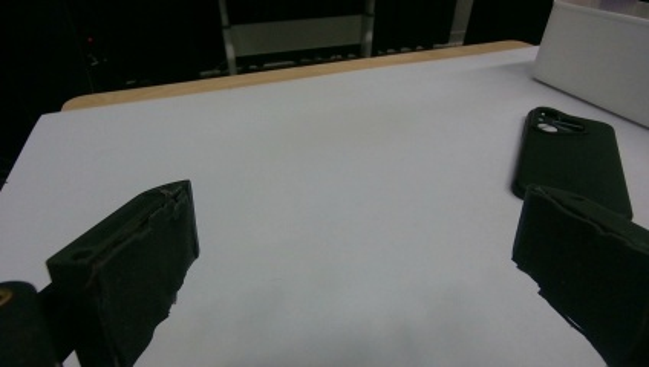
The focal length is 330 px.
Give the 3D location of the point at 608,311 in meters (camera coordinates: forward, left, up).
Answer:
(0.066, -0.057, -0.026)

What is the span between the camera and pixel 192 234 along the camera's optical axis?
0.289 ft

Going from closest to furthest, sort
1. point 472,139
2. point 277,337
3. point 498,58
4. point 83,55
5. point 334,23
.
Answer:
point 277,337 → point 472,139 → point 498,58 → point 83,55 → point 334,23

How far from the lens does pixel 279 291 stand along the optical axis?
0.621 ft

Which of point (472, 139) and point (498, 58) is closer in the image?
point (472, 139)

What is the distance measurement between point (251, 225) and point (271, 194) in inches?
1.34

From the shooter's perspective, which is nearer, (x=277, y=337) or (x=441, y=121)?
(x=277, y=337)

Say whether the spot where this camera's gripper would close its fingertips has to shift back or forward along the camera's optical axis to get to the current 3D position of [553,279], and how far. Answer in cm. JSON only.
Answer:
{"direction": "back", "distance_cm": 3.4}

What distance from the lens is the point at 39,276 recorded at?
0.195 m

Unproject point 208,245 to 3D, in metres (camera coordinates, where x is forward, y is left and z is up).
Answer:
(0.215, 0.075, -0.040)

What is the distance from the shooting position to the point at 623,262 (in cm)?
6.3

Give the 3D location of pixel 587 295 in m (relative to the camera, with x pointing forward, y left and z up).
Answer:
(0.071, -0.056, -0.024)

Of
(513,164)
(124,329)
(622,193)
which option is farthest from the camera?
(513,164)

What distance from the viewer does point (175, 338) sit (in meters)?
0.167

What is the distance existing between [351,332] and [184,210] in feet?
0.399

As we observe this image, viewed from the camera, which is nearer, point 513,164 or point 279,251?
point 279,251

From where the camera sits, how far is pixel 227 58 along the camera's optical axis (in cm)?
162.4

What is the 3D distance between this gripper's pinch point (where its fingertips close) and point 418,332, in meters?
0.099

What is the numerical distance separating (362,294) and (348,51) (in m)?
1.938

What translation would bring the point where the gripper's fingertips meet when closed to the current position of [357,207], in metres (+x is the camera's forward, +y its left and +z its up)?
(0.133, -0.015, -0.010)

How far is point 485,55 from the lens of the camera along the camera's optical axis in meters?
0.529

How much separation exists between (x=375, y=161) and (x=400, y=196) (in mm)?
49

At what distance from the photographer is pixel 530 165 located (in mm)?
273

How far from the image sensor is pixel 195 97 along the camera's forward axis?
1.282ft

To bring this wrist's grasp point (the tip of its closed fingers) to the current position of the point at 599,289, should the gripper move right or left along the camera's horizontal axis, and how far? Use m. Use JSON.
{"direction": "right", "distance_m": 0.047}

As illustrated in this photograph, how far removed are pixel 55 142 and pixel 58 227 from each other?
5.06 inches

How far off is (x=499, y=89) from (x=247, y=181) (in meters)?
0.345
